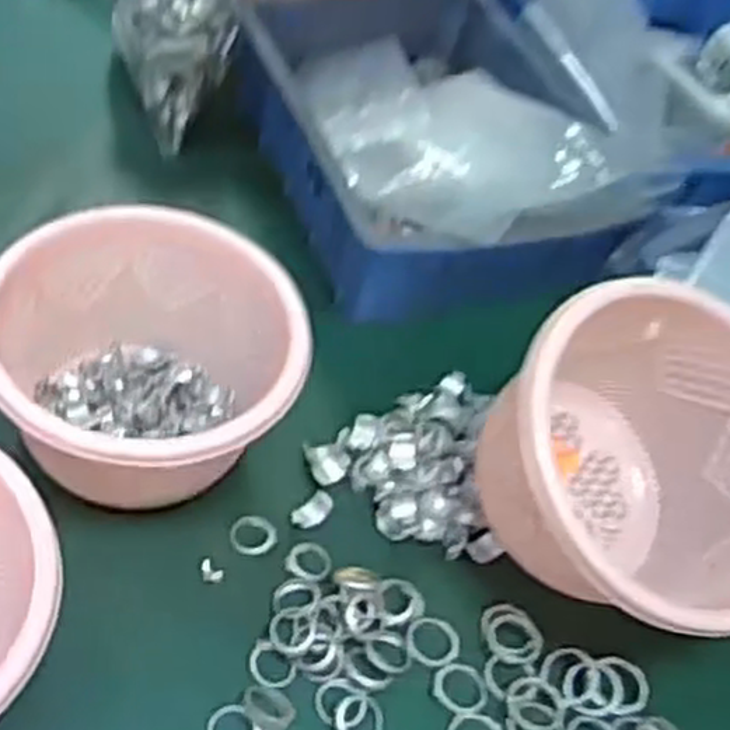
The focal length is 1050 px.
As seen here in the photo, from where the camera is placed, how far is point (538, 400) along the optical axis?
1.463 ft

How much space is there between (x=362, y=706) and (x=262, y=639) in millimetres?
51

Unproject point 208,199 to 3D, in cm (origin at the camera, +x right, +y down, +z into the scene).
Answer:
(-10.0, -10.3, 65.5)

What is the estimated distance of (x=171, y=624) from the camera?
462 millimetres

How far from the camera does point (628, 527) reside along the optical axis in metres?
0.554

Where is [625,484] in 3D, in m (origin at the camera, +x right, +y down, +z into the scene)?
(0.126, 0.060, 0.563)

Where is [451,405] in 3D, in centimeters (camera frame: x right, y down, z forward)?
(4.2, 2.2, 57.0)

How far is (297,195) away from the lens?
0.652 metres

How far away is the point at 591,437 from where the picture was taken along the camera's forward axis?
0.560 m

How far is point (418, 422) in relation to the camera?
55.2 cm

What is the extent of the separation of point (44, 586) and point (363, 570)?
0.559 feet

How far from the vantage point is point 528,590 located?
51.5 cm

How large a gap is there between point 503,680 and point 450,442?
11.9 centimetres

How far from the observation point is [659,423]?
0.558 meters

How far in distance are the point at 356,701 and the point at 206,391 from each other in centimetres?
17.1

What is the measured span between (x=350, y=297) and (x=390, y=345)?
3.5cm

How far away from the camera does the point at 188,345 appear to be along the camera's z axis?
54.9cm
